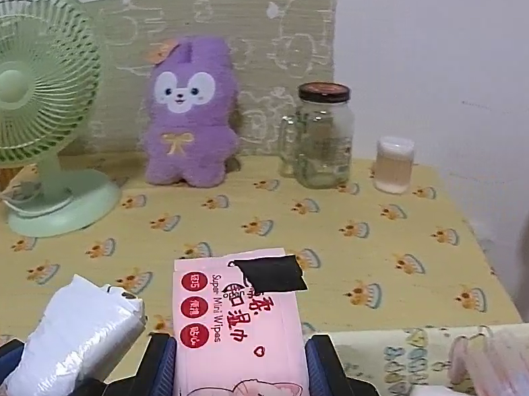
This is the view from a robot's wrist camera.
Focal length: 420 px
[request] Dragging the small container @ column 395, row 164 to the left in the image: away from the centre or toward the centre?
A) away from the centre
B) toward the centre
[reply] B) toward the centre
[request] If you widened the canvas to add room next to the purple plush toy on the side away from the green desk fan, which edge would you extend, right or left?
A) right
B) left
[reply] A) right
[request] After the green desk fan and the purple plush toy trade places, the green desk fan ends up on which side of where it started in the image, right or left?
A) right
B) left
[reply] A) right
